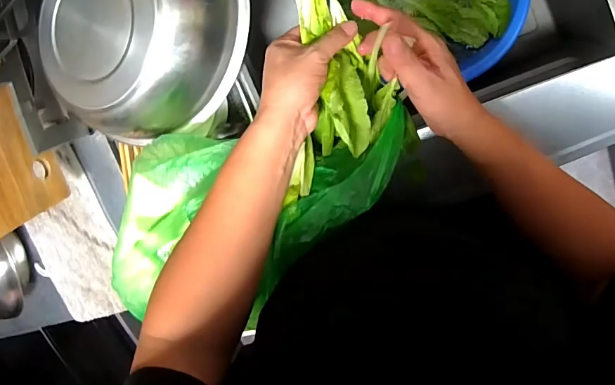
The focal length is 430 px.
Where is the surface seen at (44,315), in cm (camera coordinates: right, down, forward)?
(-60.1, 28.1, 81.9)

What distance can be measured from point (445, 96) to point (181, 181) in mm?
304

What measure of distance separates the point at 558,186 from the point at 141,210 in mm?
470

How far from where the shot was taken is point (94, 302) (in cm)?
73.0

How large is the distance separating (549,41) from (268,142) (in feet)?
1.633

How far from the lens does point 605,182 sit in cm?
119.3

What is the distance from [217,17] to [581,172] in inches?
49.48

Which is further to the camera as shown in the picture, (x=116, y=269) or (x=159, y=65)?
(x=116, y=269)

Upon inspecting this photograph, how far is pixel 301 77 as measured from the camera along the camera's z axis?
390 millimetres

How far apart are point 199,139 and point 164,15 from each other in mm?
160

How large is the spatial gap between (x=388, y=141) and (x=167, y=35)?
26.8 cm

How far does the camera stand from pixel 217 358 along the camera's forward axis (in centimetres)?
34.0

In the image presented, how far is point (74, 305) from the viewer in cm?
75.2

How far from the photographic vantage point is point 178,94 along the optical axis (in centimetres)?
50.3

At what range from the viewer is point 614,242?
0.967ft

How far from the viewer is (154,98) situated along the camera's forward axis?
0.479 metres

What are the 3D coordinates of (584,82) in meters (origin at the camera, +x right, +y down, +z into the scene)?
(0.330, -0.130, 0.430)

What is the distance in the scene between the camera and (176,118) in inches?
21.52

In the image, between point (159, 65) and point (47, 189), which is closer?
point (159, 65)

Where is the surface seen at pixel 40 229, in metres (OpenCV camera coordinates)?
(-0.512, 0.077, 0.711)
